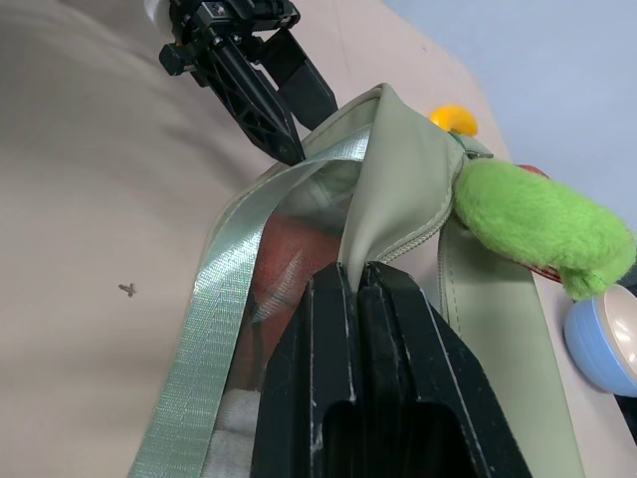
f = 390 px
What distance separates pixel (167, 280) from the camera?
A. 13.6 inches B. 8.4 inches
B
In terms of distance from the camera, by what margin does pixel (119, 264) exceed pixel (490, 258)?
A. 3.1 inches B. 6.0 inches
A
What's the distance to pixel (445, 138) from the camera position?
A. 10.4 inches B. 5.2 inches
B
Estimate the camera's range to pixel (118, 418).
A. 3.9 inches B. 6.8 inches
B
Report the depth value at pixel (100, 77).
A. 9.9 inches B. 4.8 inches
A
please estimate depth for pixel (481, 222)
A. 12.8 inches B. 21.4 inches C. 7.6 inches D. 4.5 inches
D
